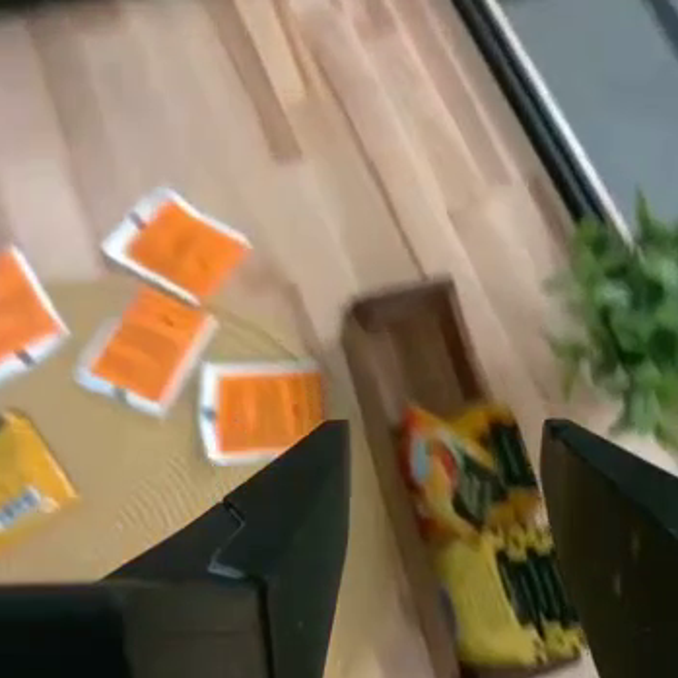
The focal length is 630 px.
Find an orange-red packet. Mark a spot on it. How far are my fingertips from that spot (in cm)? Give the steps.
Where the fingertips would meet: at (459, 452), depth ~ 10.9 cm
Orange-red packet: at (144, 350), depth ~ 42.9 cm
Forward = object depth - fingertip depth = 42.9 - 10.9 = 32.0 cm
Right of the fingertips ~ -18.3 cm
Down from the fingertips ~ -1.4 cm
Distance = sqrt(forward**2 + right**2 + down**2) = sqrt(32.0**2 + (-18.3)**2 + (-1.4)**2) = 36.9 cm
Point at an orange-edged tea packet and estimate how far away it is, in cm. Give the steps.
Location: (171, 243)
Opposite edges: (126, 215), (227, 277)
Apparent span = sqrt((227 - 126)**2 + (277 - 215)**2) = 119 px
True span ~ 8.9 cm
Distance = focal length * true span / apparent span = 630 * 8.9 / 119 = 47.1 cm
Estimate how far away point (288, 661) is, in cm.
6.5
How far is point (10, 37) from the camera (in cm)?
50.0
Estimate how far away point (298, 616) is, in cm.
6.9
